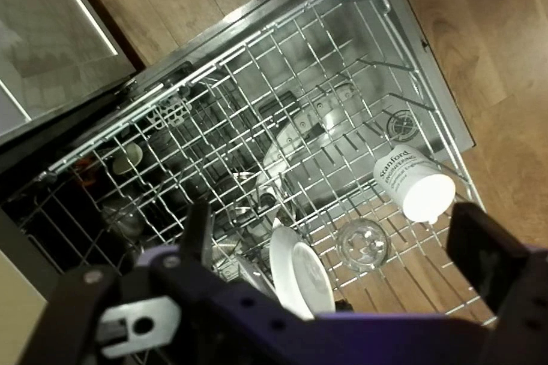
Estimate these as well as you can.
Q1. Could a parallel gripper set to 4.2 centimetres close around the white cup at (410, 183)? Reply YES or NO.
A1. NO.

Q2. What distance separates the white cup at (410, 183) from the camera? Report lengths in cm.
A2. 62.1 centimetres.

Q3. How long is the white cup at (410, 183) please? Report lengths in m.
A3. 0.119 metres.

